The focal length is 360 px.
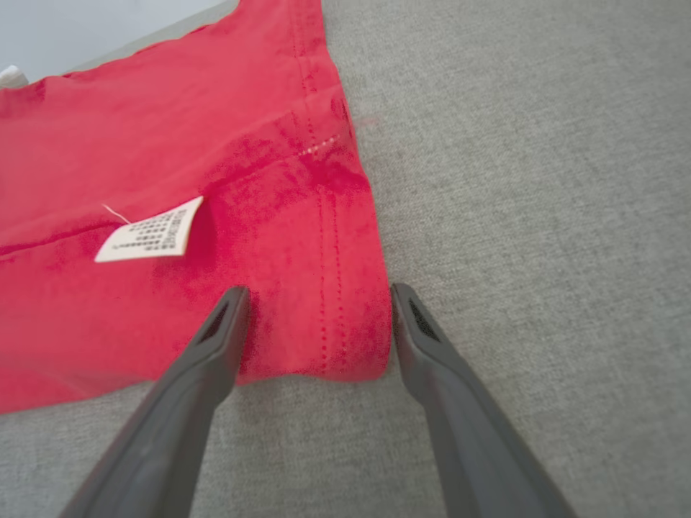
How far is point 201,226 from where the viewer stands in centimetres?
13.9

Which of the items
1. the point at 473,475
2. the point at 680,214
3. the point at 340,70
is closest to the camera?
the point at 473,475

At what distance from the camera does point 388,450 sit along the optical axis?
91 millimetres

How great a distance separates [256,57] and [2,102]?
0.671 ft

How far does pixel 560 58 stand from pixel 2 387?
0.864 feet

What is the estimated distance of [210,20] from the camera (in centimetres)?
27.4

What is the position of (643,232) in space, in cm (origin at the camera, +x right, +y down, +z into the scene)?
(8.8, -0.8, 10.6)

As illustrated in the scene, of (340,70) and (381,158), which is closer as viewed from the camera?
(381,158)

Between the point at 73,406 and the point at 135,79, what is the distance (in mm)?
201

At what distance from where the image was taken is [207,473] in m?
0.097

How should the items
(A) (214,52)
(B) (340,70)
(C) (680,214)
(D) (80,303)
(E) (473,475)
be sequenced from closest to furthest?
(E) (473,475), (C) (680,214), (D) (80,303), (B) (340,70), (A) (214,52)

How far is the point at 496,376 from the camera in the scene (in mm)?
95

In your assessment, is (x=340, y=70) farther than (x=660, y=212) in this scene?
Yes

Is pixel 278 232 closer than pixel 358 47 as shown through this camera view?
Yes

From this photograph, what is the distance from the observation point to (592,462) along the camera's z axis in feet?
0.271

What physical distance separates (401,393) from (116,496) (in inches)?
2.78

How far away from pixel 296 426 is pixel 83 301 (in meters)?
0.103

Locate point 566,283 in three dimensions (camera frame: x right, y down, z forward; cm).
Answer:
(6.4, 0.7, 10.3)

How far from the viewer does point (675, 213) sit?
0.352ft

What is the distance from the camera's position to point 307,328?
110mm

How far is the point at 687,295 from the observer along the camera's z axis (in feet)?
0.314

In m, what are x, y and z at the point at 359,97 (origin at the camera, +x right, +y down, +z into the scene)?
(0.006, -0.072, 0.163)

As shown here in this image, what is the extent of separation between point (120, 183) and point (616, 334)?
0.675 ft
